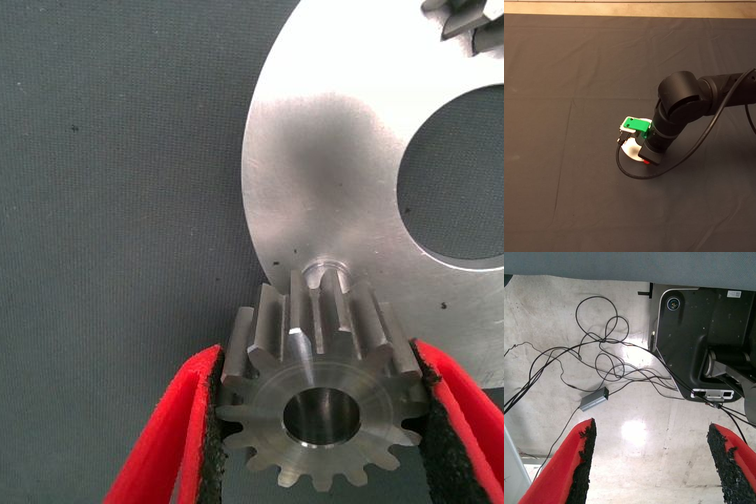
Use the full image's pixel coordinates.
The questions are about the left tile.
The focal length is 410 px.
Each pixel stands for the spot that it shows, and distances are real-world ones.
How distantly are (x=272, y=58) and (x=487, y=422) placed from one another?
9.3cm

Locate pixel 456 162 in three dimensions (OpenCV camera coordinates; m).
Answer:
(0.057, -0.025, 0.110)

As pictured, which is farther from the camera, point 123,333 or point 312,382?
point 123,333

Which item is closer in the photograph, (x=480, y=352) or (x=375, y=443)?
(x=375, y=443)

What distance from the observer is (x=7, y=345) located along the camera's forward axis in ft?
0.511

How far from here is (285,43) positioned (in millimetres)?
100

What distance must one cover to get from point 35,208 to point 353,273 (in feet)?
0.338

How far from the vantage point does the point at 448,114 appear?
0.347ft

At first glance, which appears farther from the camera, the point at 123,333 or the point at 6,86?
the point at 123,333

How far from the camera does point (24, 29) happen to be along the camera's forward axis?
0.116 meters

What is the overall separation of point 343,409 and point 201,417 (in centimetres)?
3.1

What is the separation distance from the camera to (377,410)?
7.8cm

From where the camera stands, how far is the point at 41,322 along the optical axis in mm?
150

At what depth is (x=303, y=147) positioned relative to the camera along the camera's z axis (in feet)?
0.355

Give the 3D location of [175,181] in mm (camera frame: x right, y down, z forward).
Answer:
(-23, -21, 124)

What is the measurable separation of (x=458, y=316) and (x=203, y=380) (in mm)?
83

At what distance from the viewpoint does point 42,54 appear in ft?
0.385
